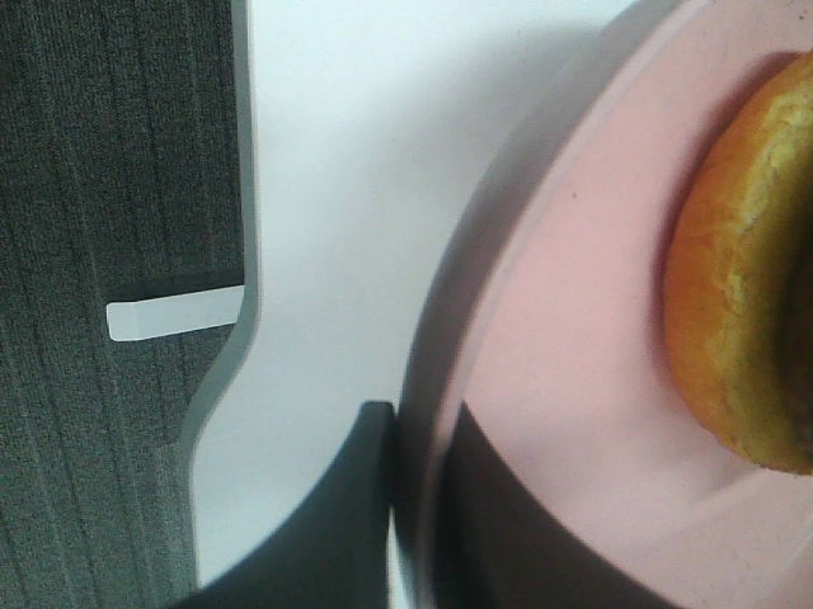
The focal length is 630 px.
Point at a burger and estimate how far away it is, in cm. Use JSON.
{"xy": [745, 317], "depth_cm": 13.0}
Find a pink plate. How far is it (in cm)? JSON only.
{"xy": [560, 330], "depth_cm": 13.0}
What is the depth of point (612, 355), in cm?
14.1
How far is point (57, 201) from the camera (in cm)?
85.8
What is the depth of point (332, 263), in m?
0.199
